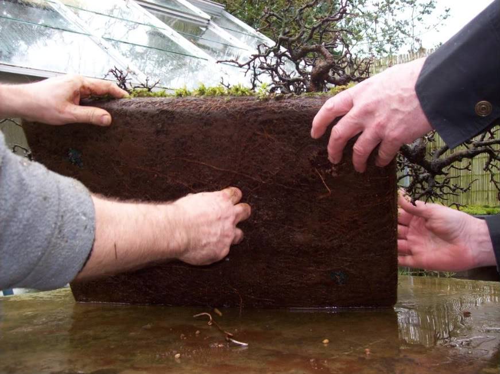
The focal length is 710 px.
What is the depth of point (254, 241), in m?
0.98
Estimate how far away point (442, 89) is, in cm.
84.0
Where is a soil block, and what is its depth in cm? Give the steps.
Pixel: (274, 176)
Edges: (24, 125), (394, 254)
Apparent span = √((394 − 24)² + (254 − 125)²) = 392 px
Physical span ≈ 54.0 cm
Depth = focal length × physical span / apparent span = 710 × 54.0 / 392 = 97.8 cm
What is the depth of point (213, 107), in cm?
94.5
